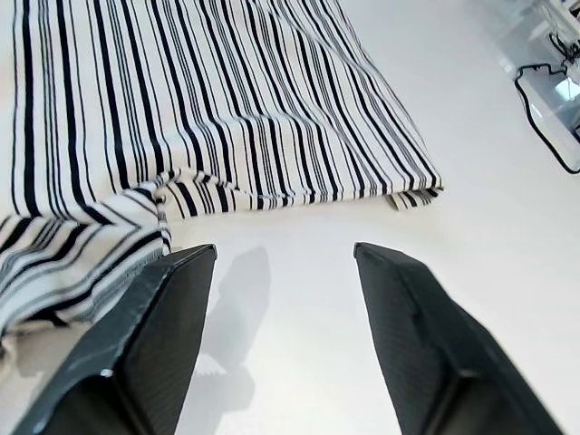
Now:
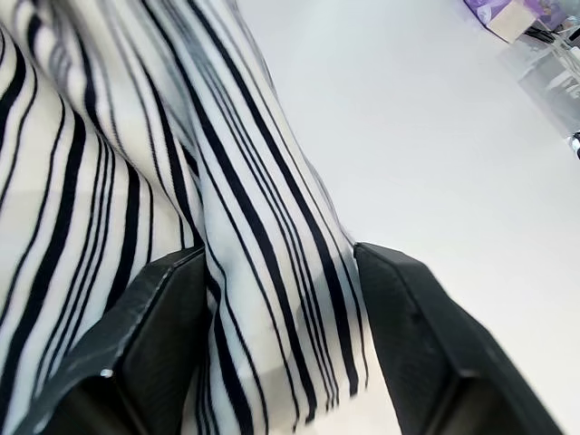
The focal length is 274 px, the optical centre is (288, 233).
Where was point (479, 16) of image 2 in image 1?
out of view
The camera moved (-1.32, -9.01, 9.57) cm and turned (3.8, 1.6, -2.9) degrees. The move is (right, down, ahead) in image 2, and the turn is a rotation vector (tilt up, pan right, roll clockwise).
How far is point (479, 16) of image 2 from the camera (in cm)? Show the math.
In image 1: out of view, so can't triangulate
Depth by eye: about 49.6 cm
